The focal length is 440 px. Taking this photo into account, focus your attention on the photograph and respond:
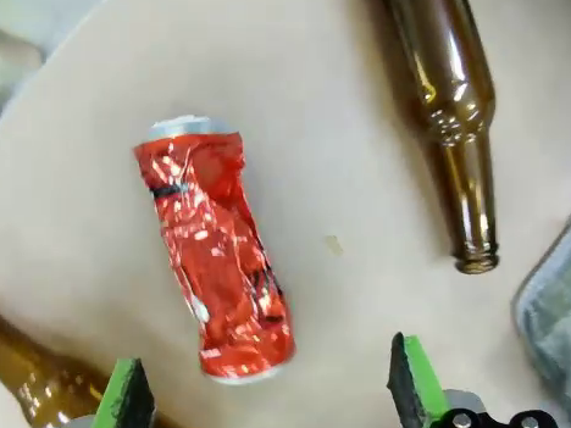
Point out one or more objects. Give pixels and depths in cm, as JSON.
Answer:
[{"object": "crushed shiny red can", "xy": [212, 259], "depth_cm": 20.1}]

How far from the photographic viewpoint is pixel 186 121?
0.191m

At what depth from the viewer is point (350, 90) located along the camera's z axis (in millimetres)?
237

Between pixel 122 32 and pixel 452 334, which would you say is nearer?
pixel 122 32

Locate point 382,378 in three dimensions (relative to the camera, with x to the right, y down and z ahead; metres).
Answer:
(0.063, 0.102, 0.261)

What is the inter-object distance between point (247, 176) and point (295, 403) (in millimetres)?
142

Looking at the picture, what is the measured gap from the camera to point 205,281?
0.663ft

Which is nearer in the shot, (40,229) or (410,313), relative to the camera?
(40,229)

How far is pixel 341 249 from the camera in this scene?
9.76 inches

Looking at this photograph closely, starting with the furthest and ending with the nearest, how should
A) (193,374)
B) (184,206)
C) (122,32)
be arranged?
(193,374) → (122,32) → (184,206)

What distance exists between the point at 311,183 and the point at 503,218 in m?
0.124

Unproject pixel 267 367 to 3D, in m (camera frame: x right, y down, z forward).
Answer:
(-0.008, 0.072, 0.200)

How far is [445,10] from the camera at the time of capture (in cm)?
18.8

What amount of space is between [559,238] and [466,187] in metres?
0.111

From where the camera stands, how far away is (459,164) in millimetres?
208

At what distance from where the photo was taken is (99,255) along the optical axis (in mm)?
236

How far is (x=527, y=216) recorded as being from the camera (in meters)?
0.257

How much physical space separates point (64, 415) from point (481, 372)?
26.3cm
